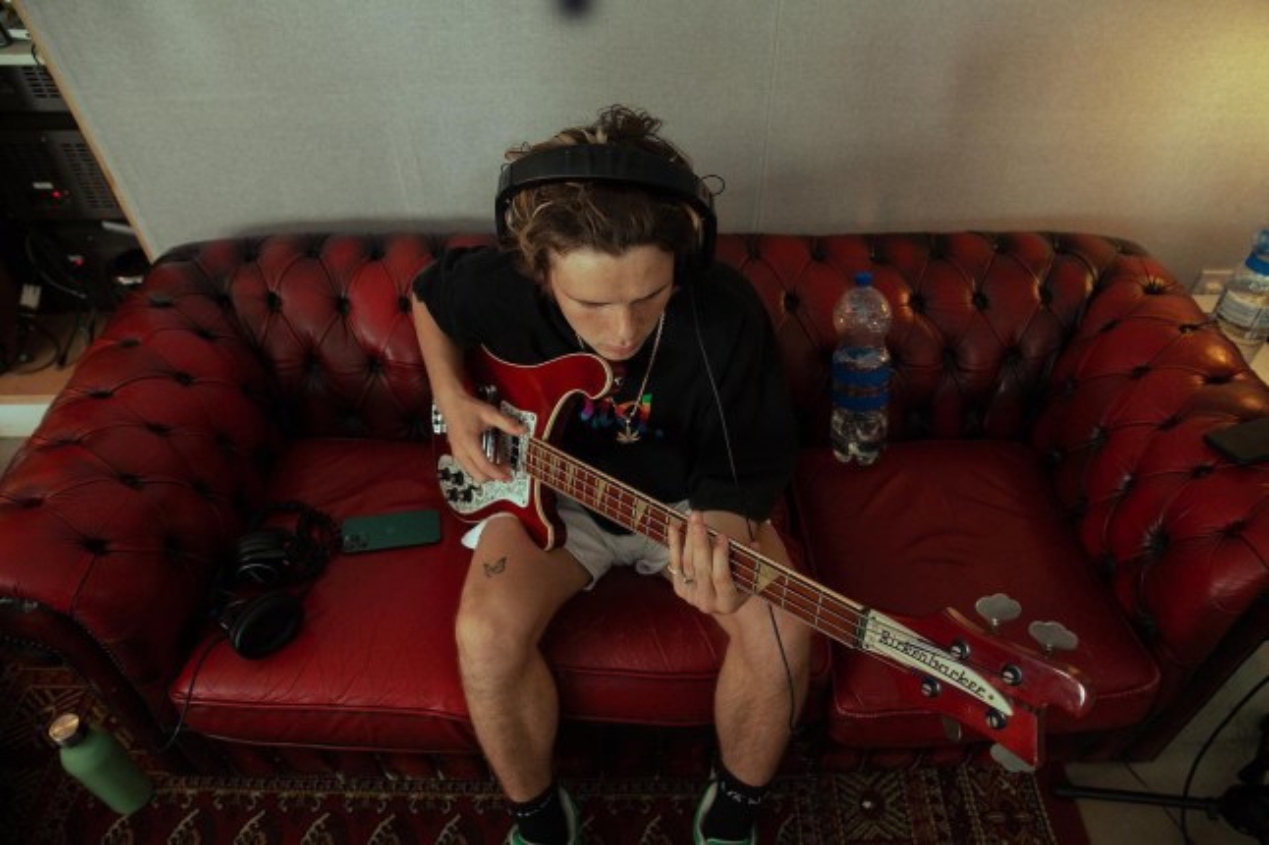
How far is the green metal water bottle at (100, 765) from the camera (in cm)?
130.0
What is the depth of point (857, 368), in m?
1.546
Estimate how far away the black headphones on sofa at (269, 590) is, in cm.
129.5
